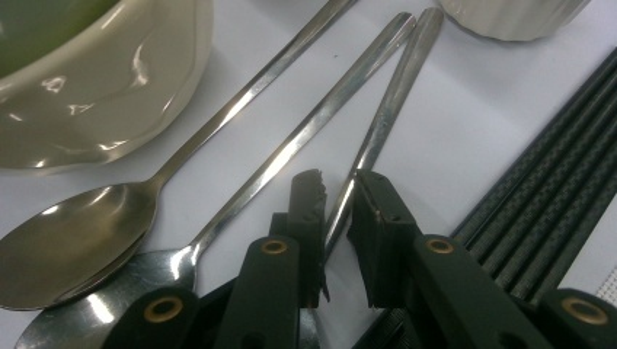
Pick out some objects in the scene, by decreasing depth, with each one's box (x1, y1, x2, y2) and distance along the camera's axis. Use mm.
black chopstick: [453, 48, 617, 244]; 124 mm
black chopstick: [467, 70, 617, 262]; 109 mm
black chopstick: [483, 89, 617, 289]; 108 mm
black chopstick: [495, 113, 617, 291]; 106 mm
black chopstick: [511, 166, 617, 304]; 102 mm
beige ceramic bowl: [0, 0, 212, 170]; 75 mm

